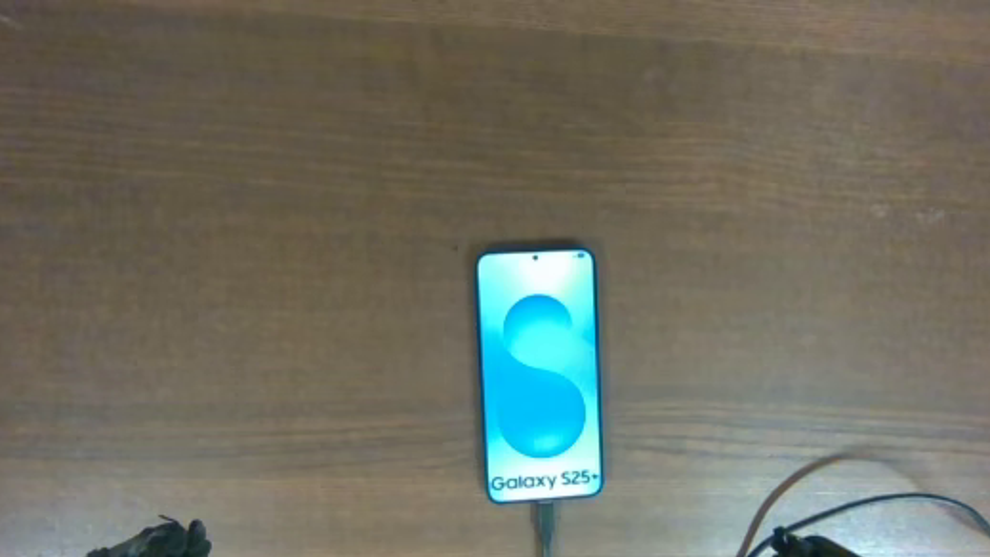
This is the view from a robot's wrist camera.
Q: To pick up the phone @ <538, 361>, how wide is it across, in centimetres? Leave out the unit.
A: 7.3
